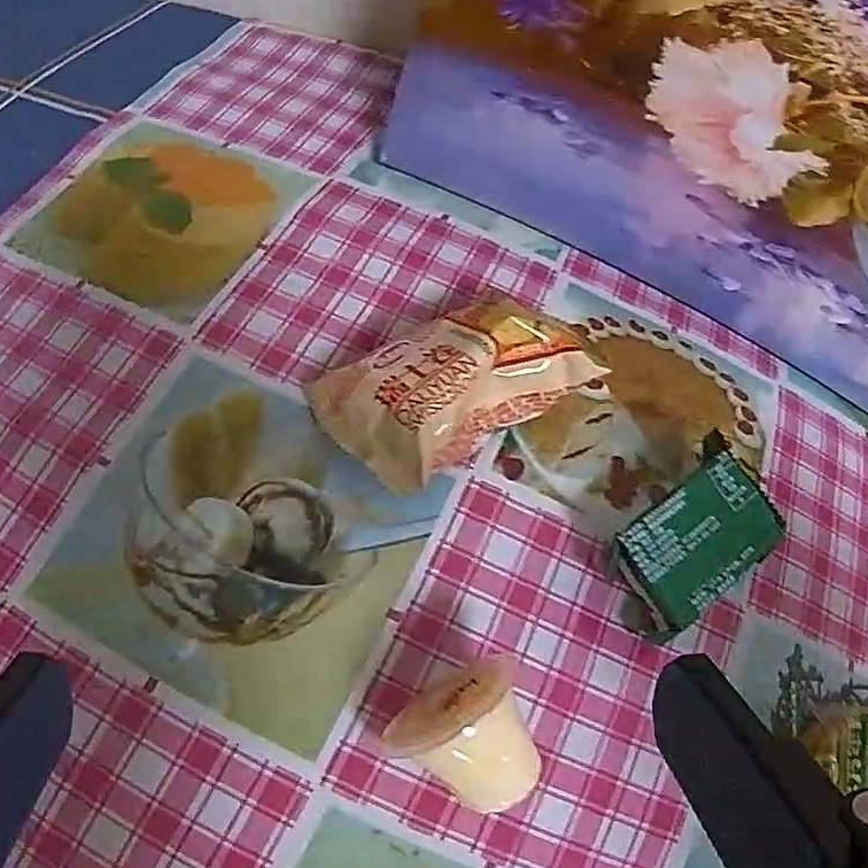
The true width of the orange snack bag is 1.8 inches.
The overall length of the orange snack bag works out to 3.6 inches.
The real-world distance between the orange snack bag near (420, 403) and the green box near (714, 528) is approximately 4.6 inches.
